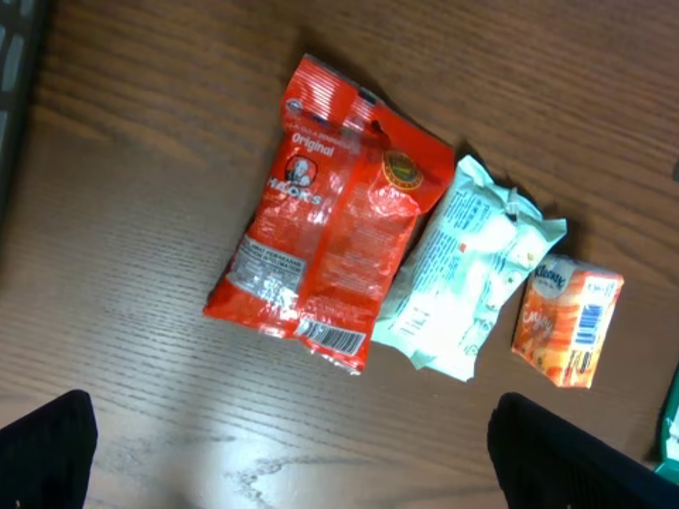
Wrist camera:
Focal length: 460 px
pixel of the red snack packet: (x=327, y=212)
small orange box (x, y): (x=566, y=325)
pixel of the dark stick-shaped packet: not in frame
